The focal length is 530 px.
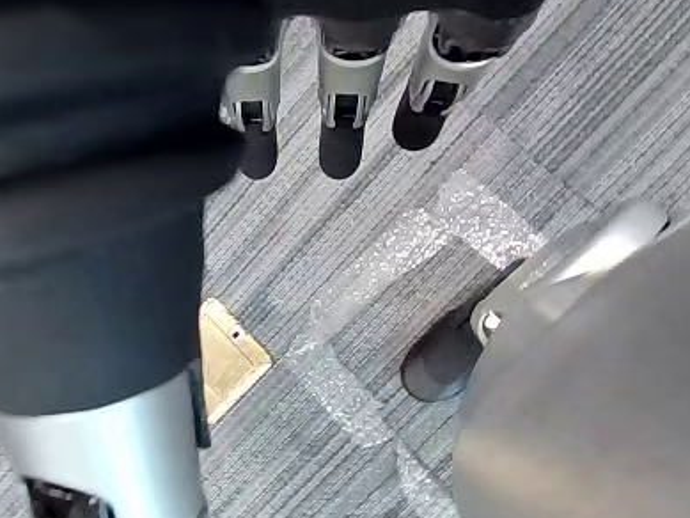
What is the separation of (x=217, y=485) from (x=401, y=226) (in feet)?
1.150

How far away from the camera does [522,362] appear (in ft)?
0.681

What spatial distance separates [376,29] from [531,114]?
0.512 m

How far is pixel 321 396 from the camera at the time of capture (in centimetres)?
57.4

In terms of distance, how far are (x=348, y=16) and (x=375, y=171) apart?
1.693ft

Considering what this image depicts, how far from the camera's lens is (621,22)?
1.939 ft

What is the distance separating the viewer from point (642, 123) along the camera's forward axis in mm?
577

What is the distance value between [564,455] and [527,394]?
0.113ft

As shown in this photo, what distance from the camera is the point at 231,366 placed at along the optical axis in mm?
588

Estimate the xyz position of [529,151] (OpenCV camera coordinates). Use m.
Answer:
(0.179, -0.105, 0.582)

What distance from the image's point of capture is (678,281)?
6.04 inches

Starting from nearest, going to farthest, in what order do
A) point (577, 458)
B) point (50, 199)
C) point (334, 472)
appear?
point (50, 199), point (577, 458), point (334, 472)

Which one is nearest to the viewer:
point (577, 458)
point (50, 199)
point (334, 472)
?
point (50, 199)

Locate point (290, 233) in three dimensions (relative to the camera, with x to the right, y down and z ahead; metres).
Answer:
(-0.062, -0.028, 0.596)

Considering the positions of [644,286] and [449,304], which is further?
[449,304]

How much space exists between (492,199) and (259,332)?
0.910 ft

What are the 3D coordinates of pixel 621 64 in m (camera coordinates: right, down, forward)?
(0.262, -0.186, 0.586)

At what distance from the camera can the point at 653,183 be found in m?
0.571

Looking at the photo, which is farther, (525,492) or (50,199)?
(525,492)

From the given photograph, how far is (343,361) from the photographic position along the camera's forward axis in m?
0.575

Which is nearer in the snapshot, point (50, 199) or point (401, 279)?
point (50, 199)

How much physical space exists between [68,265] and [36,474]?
0.95 inches

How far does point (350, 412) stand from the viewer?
1.870 ft
